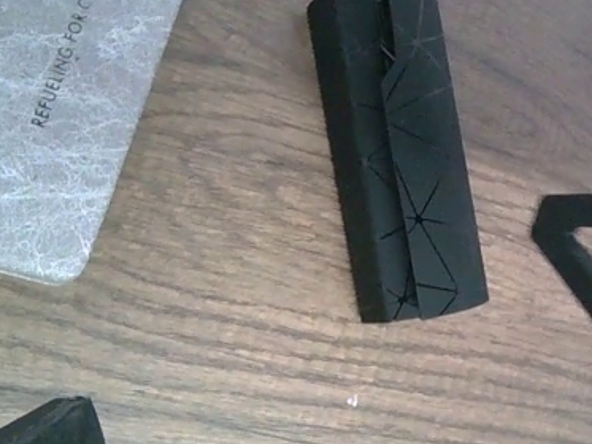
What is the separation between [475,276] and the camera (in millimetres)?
288

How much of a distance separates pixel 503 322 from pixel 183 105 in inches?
7.97

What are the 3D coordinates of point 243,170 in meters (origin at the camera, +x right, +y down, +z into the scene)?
(-0.023, -0.024, 0.291)

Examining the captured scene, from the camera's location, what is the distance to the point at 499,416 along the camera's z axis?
0.325 m

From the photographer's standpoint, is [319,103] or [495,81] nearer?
[319,103]

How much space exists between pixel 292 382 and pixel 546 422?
15.5 cm

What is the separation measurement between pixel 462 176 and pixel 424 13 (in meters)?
0.080

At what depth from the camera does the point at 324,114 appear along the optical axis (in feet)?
1.004

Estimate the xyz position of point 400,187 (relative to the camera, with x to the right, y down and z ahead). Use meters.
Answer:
(0.048, -0.015, 0.278)

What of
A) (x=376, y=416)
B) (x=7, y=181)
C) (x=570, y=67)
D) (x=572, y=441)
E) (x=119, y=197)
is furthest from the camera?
(x=570, y=67)

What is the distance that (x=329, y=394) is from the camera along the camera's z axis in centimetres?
29.3

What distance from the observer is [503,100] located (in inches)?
13.94

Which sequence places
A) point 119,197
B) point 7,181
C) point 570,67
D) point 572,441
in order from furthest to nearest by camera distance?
1. point 570,67
2. point 572,441
3. point 119,197
4. point 7,181

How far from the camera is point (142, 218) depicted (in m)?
0.273

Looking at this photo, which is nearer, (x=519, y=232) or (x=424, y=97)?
(x=424, y=97)

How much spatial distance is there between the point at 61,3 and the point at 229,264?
122mm

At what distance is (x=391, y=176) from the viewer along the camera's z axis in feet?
0.920

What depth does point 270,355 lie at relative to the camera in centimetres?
28.5

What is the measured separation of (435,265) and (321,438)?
0.095 metres

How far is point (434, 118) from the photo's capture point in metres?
0.286

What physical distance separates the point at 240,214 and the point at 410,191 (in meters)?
0.078

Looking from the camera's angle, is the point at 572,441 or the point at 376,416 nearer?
the point at 376,416

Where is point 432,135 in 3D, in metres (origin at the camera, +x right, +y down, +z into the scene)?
(0.064, -0.041, 0.286)
